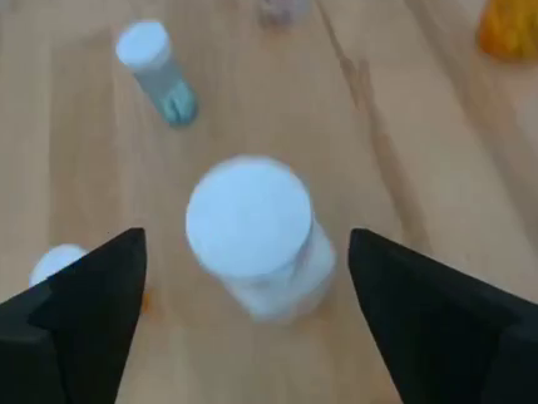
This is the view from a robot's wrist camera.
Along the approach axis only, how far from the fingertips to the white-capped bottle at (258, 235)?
That'd be 0.4 inches.
